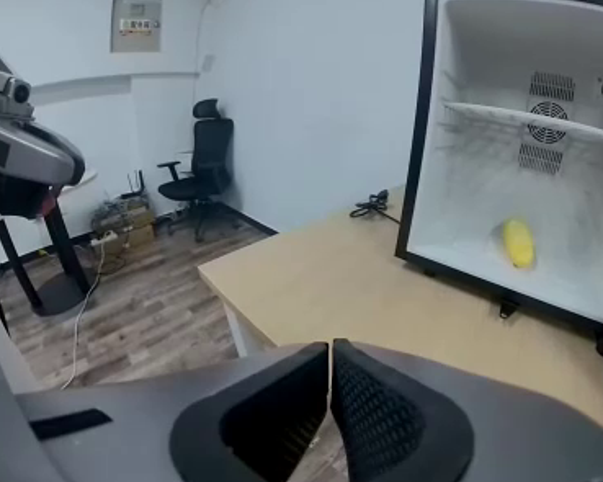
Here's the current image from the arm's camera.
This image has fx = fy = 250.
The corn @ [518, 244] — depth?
33.0 cm

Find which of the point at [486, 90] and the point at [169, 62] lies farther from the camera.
The point at [169, 62]

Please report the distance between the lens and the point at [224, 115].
206.5 cm

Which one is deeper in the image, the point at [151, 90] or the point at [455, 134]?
The point at [151, 90]

